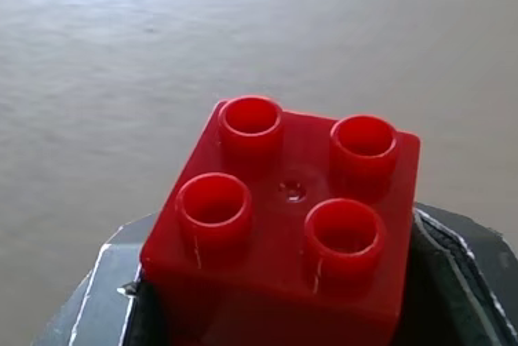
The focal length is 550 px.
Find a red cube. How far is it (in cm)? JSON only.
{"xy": [273, 258], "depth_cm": 6.9}
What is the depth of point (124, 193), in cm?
12.2
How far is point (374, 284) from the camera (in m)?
0.066
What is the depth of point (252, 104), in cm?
8.4
